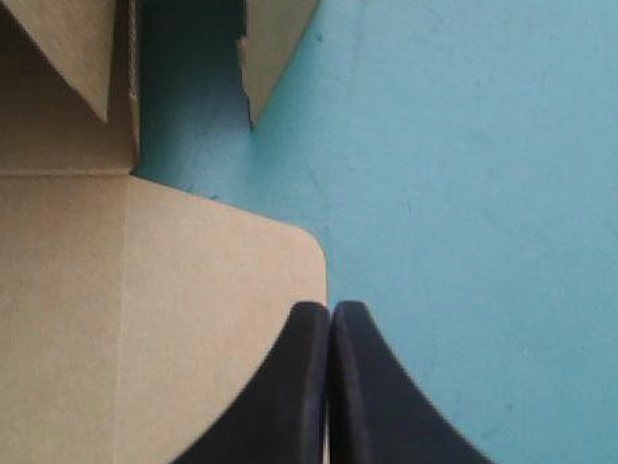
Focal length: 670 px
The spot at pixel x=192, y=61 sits 359 mm from the camera.
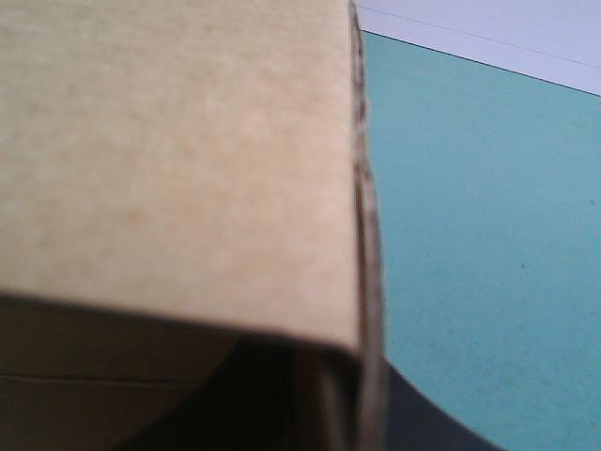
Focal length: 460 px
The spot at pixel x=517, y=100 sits 362 mm from the camera.
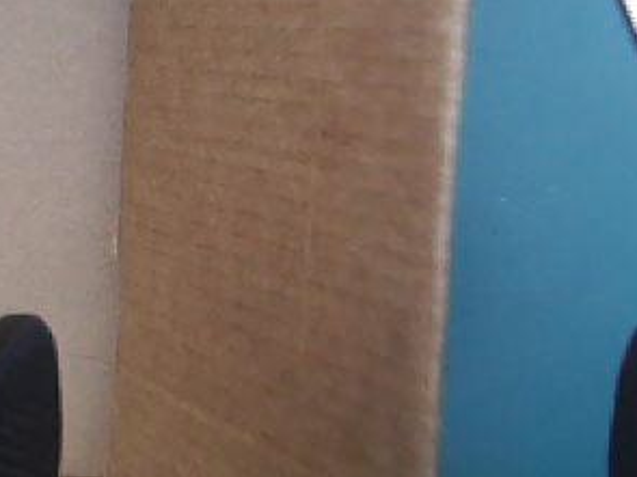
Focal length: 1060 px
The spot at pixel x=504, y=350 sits 287 mm from the camera.
